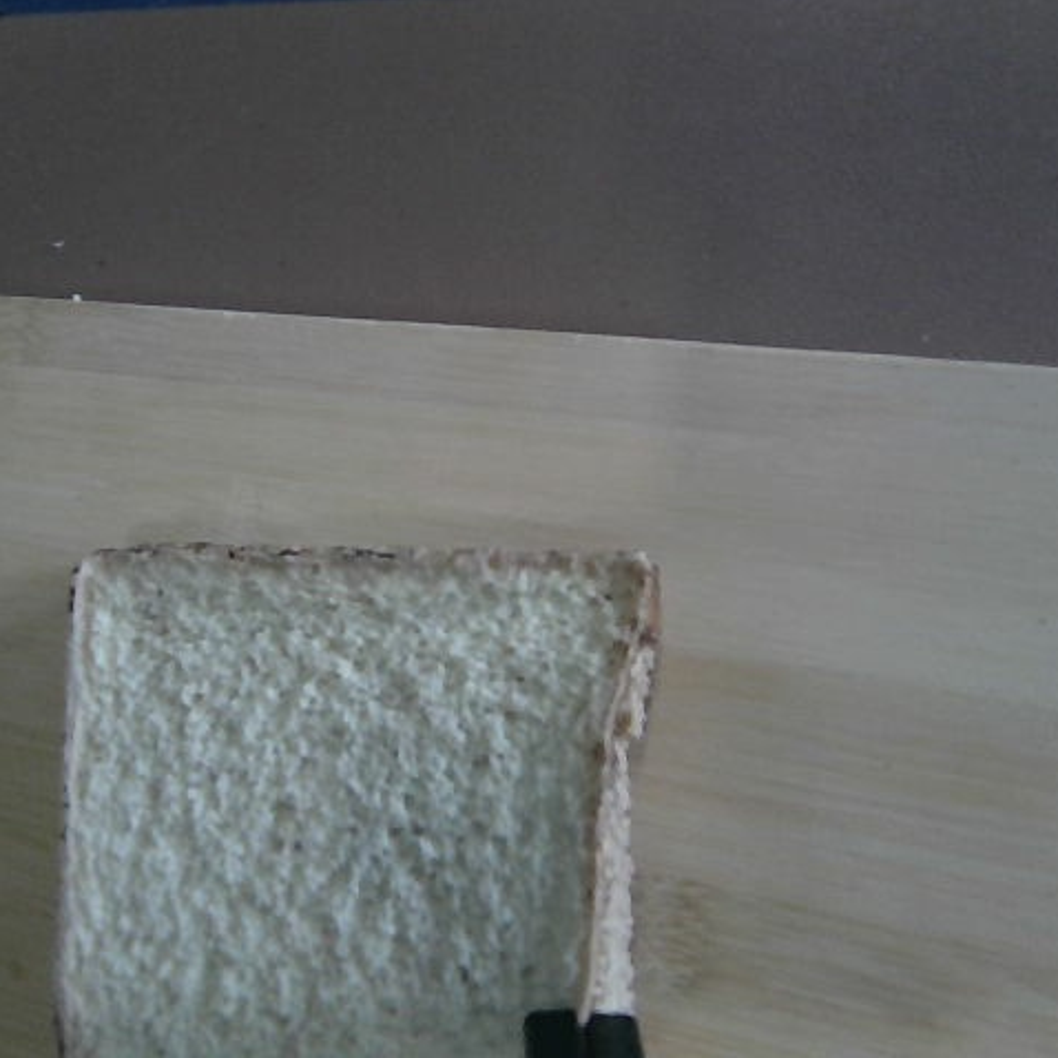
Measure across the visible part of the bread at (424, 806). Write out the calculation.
True size ≈ 8.6 cm
Opposite edges: (68, 799), (628, 811)
Size in the image = √((628 − 68)² + (811 − 799)²) = 560 px
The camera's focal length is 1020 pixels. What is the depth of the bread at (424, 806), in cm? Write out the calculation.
Depth = focal length × true size ÷ size in the image = 1020 × 8.6 ÷ 560 = 15.7 cm
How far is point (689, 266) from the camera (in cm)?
19.8
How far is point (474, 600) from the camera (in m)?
0.158
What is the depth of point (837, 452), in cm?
17.4
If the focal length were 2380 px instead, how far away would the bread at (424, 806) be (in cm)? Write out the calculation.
Depth = focal length × true size ÷ size in the image = 2380 × 8.6 ÷ 560 = 36.5 cm
